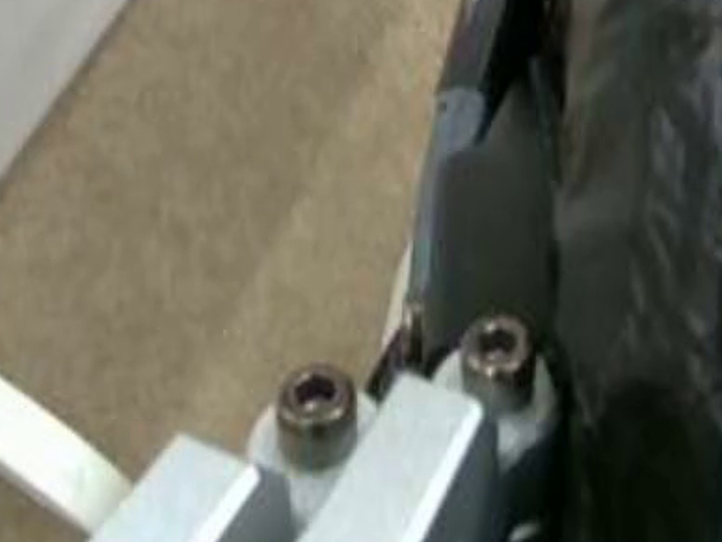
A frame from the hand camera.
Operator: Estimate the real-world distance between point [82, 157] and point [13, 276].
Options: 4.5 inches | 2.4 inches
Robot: 2.4 inches
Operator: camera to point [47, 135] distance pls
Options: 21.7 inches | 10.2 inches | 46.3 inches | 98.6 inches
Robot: 21.7 inches
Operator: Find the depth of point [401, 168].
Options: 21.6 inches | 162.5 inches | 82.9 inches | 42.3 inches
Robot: 21.6 inches
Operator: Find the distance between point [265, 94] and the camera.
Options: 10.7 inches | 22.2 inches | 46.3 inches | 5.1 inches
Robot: 22.2 inches
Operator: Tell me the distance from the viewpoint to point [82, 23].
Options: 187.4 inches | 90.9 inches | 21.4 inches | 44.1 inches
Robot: 21.4 inches
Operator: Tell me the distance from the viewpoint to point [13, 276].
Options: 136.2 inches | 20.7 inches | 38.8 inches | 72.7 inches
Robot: 20.7 inches
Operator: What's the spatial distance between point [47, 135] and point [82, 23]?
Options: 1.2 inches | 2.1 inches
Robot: 2.1 inches
